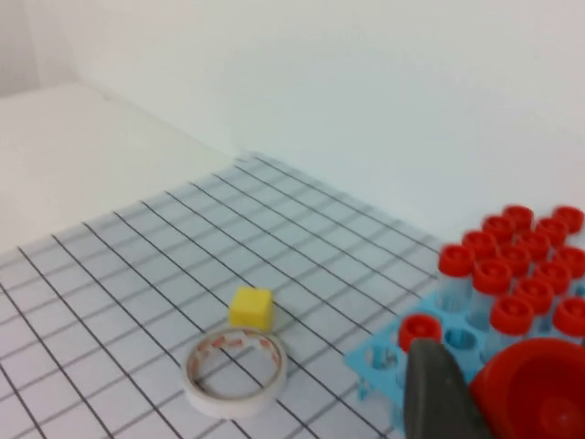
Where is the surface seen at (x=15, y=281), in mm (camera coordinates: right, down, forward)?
(-292, 59, 601)

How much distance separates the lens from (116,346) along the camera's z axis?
0.518m

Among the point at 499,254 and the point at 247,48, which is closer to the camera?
the point at 499,254

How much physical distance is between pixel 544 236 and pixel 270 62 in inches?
16.03

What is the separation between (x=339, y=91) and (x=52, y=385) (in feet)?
1.432

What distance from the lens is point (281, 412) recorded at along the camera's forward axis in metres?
0.450

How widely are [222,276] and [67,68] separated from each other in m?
0.770

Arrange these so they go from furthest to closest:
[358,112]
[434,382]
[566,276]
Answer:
1. [358,112]
2. [566,276]
3. [434,382]

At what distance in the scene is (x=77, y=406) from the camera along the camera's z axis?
45.9 cm

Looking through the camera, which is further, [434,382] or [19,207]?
[19,207]

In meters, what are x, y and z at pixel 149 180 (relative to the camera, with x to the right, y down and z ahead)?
(-0.197, -0.066, 0.800)

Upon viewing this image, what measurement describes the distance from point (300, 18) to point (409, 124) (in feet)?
0.600

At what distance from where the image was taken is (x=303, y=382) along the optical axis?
47.6 cm

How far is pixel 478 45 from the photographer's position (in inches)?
20.15

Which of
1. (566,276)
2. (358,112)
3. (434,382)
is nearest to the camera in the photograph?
(434,382)

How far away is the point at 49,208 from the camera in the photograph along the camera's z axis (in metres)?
0.735

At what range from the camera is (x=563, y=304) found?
16.12 inches

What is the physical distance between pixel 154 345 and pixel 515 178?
384 millimetres

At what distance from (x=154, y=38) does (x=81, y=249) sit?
1.303 ft

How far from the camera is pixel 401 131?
0.619 meters

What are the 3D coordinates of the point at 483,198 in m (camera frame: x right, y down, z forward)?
(0.207, -0.030, 0.583)

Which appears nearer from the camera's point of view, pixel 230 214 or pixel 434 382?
pixel 434 382

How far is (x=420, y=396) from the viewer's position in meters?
0.088
